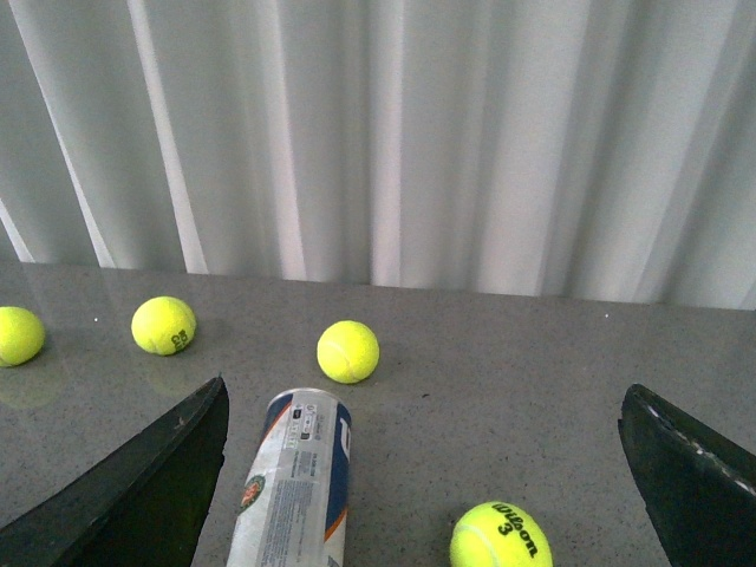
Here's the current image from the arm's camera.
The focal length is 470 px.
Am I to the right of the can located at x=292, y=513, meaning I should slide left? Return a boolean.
true
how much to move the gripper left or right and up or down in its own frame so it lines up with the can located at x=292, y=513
0.066 metres to the left, then 0.217 metres down
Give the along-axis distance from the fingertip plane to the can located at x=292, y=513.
approximately 0.120 metres
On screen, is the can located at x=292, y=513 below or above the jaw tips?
below
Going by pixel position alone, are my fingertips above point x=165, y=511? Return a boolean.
true
